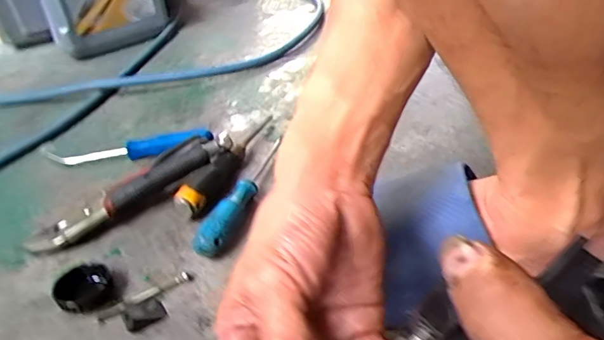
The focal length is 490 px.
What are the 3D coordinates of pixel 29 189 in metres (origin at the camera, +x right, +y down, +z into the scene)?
(-0.308, 0.023, 0.550)

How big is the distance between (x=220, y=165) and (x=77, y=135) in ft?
0.811

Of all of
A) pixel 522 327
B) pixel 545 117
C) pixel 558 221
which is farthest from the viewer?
pixel 558 221

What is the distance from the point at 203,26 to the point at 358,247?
855 mm

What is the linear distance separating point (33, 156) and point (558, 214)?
22.27 inches

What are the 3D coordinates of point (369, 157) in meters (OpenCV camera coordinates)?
(0.040, -0.007, 0.290)

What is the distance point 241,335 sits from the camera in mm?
246

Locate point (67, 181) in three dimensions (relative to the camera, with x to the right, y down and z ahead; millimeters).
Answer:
(-270, 13, 560)

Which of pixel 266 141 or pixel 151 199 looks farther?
pixel 266 141

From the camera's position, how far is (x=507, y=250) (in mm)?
328

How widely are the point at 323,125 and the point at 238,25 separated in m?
0.762

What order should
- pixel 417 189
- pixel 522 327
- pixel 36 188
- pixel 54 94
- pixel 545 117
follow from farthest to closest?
1. pixel 54 94
2. pixel 36 188
3. pixel 417 189
4. pixel 545 117
5. pixel 522 327

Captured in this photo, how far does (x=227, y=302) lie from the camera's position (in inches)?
9.93

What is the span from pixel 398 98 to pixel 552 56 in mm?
118

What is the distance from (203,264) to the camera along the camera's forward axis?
0.427 meters

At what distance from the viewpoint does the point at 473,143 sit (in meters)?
0.540

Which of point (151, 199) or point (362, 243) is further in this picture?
point (151, 199)

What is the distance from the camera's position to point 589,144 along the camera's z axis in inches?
10.76

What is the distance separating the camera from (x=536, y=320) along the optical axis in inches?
4.88

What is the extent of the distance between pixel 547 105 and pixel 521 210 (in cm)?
8.7

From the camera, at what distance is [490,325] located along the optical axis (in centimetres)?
12.9

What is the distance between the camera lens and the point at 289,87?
0.710 metres
